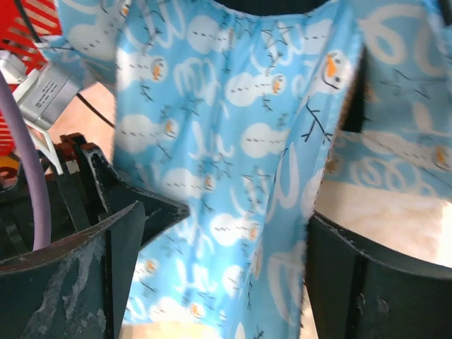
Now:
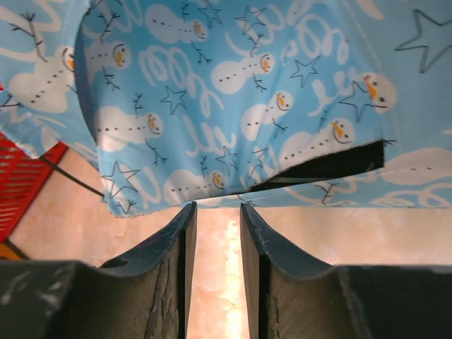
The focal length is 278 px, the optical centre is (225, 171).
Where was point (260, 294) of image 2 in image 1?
on the gripper
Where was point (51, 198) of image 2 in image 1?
[64, 111]
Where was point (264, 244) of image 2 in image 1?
on the gripper
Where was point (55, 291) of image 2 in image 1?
on the gripper
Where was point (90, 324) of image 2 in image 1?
on the gripper
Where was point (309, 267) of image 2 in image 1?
on the gripper
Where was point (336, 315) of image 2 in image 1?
on the gripper
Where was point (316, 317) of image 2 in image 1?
on the gripper
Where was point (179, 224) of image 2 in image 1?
on the gripper
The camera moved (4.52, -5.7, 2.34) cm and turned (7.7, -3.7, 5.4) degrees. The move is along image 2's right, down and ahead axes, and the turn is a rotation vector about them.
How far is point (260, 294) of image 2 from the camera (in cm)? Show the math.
In image 1: it moves with the camera, so can't triangulate
Depth ≈ 8.1 cm
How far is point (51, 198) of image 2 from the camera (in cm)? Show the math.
In image 1: (64, 111)
Lens distortion: small
Corrected for the turn = (64, 111) rotated by (-7.7, 3.7, -5.4) degrees = (86, 164)
Parallax in x = 86 - 51 = 35 px
Pixels from centre = 86 - 225 = -139 px
Depth = (focal length * move right - pixels from centre * move ahead) / parallax = (278 * 4.52 - (-139) * 2.34) / 35 = (1256.56 - (-325.26)) / 35 = 1581.82 / 35 = 45.2 cm
